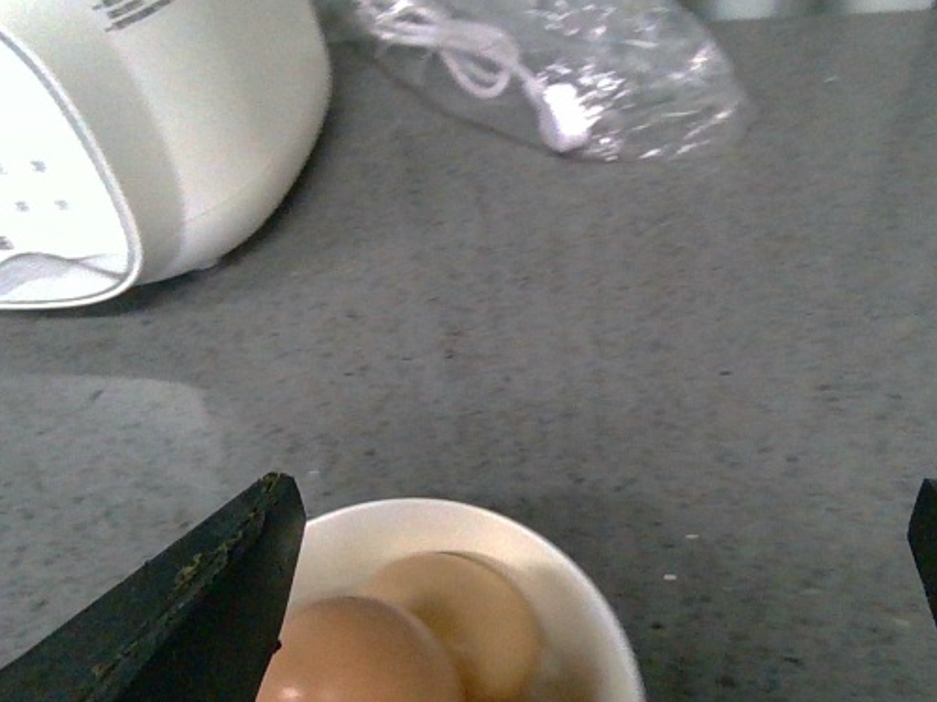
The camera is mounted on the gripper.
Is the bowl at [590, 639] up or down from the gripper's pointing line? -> down
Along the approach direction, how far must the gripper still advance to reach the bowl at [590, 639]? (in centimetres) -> 4.2cm
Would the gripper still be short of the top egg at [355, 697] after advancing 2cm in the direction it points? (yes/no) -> no
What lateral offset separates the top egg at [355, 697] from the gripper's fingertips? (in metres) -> 0.040m to the left
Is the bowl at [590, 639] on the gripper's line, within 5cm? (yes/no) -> no
